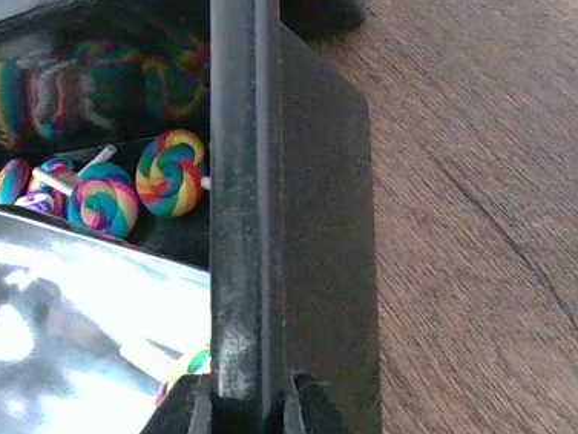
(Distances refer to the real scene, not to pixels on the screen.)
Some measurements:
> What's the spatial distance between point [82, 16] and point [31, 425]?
approximately 96 mm
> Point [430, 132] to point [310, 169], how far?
approximately 58 mm
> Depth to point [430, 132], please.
approximately 154 mm
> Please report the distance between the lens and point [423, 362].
approximately 148 mm
